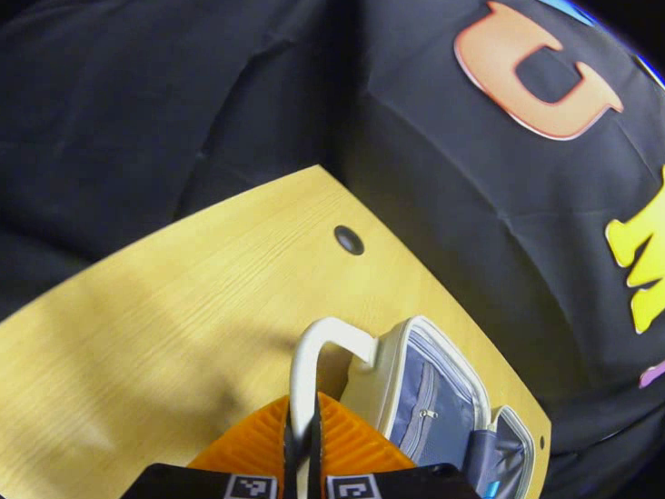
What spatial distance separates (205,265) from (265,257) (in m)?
0.06

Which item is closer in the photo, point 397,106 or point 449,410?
point 449,410

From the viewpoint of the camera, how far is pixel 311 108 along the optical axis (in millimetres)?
440

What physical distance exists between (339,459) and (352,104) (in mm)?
491

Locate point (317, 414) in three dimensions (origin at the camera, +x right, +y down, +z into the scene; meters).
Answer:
(-0.005, 0.080, 0.105)

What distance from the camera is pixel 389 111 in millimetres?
404

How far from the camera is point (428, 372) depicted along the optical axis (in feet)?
0.71

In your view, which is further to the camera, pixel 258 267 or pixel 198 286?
pixel 258 267

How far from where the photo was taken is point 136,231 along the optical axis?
467 millimetres

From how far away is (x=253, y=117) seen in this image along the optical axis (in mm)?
451

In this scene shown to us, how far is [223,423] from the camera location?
13.0cm

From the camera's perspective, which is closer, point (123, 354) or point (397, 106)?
point (123, 354)

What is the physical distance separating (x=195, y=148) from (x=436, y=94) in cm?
40.1

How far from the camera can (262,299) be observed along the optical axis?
0.21m

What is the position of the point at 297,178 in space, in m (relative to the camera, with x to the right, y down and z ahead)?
(-0.047, -0.113, 0.389)

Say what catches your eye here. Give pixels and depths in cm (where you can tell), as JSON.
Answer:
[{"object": "blue skin care product", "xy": [490, 491]}, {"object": "white suitcase", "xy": [366, 382], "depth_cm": 17.4}]

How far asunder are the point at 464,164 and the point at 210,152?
445 millimetres

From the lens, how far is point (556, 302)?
0.44 meters
